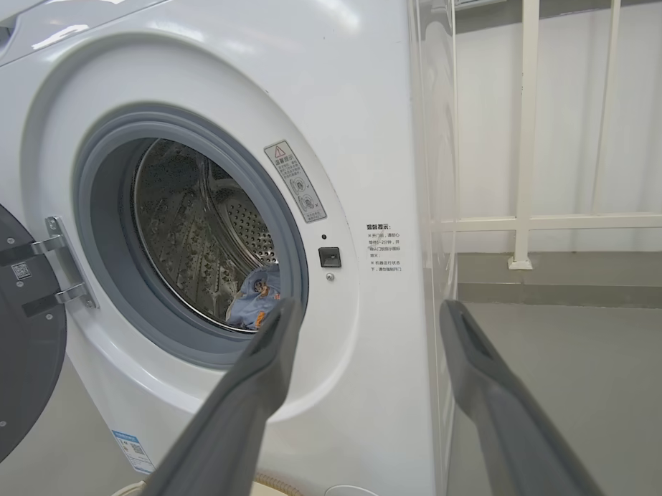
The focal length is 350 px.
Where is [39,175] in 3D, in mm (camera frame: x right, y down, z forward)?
(-362, -90, 454)

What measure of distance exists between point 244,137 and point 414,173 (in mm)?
165

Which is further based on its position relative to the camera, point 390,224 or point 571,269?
point 571,269

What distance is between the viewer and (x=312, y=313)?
15.06 inches

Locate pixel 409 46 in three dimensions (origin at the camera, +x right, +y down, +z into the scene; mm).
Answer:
(57, -146, 247)

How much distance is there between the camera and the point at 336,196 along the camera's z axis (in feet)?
1.052

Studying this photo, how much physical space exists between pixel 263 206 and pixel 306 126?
0.096 m

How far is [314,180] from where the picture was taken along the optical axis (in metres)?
0.324

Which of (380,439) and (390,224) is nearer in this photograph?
(390,224)

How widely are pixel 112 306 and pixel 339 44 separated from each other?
459 millimetres

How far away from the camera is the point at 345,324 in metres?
0.369

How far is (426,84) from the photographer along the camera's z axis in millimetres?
288

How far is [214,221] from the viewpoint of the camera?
0.760 meters

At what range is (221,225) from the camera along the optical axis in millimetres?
766

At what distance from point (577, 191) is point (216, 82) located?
103.5 cm

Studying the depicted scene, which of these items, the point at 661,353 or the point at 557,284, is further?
the point at 557,284

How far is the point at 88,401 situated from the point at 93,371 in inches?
18.22

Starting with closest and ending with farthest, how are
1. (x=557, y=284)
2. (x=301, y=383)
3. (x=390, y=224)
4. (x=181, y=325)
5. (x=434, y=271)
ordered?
(x=390, y=224) → (x=434, y=271) → (x=301, y=383) → (x=181, y=325) → (x=557, y=284)

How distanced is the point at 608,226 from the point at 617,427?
59.0 cm

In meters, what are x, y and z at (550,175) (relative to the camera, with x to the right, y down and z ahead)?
(0.643, -0.213, 0.965)

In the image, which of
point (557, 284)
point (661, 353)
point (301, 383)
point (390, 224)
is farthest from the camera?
point (557, 284)

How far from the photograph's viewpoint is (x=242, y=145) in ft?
1.121

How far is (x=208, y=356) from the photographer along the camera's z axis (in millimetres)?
480
